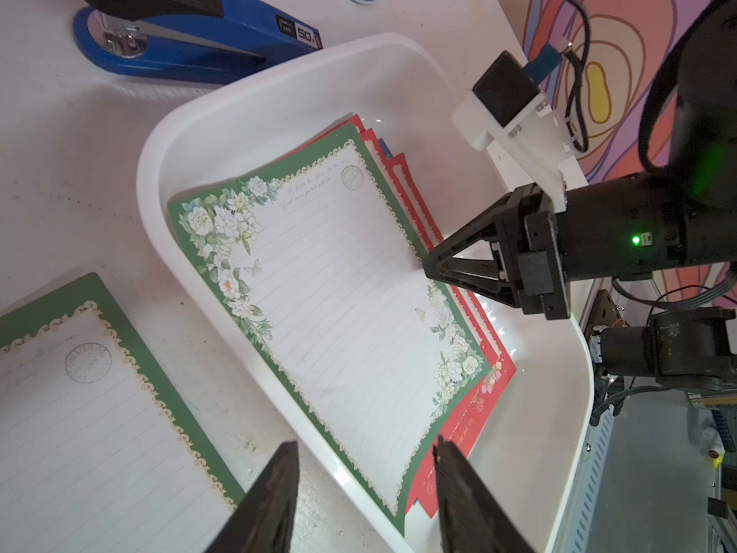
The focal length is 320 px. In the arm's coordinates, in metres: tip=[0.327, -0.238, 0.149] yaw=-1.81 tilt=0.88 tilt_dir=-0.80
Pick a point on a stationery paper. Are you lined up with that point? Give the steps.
Stationery paper: at (68, 467)
Spot straight below the gripper: (288, 425)
Error right in the image ~ -0.087 m
Error up in the image ~ -0.019 m
Image right, in the arm's axes = (cos(yaw), sin(yaw)) = (cos(-1.81), sin(-1.81)) = (-0.237, -0.972)
Image up, in the arm's axes = (-sin(yaw), cos(yaw)) = (0.972, -0.237)
Move = error right * image right + error up * image up = -0.087 * (-0.237, -0.972) + (-0.019) * (0.972, -0.237) = (0.002, 0.089) m
Target = tip + move = (0.327, -0.238) + (0.002, 0.089) = (0.329, -0.149) m
Length of the move = sqrt(0.002**2 + 0.089**2) = 0.089 m
Lined up (within 0.02 m)? 0.089 >= 0.02, so no
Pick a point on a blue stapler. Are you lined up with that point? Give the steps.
Blue stapler: at (185, 40)
Spot straight below the gripper: (288, 425)
Error right in the image ~ -0.066 m
Error up in the image ~ 0.213 m
Image right, in the arm's axes = (cos(yaw), sin(yaw)) = (cos(-1.81), sin(-1.81)) = (-0.237, -0.972)
Image up, in the arm's axes = (-sin(yaw), cos(yaw)) = (0.972, -0.237)
Move = error right * image right + error up * image up = -0.066 * (-0.237, -0.972) + 0.213 * (0.972, -0.237) = (0.223, 0.014) m
Target = tip + move = (0.327, -0.238) + (0.223, 0.014) = (0.550, -0.224) m
Length of the move = sqrt(0.223**2 + 0.014**2) = 0.223 m
Lined up (within 0.02 m)? 0.223 >= 0.02, so no
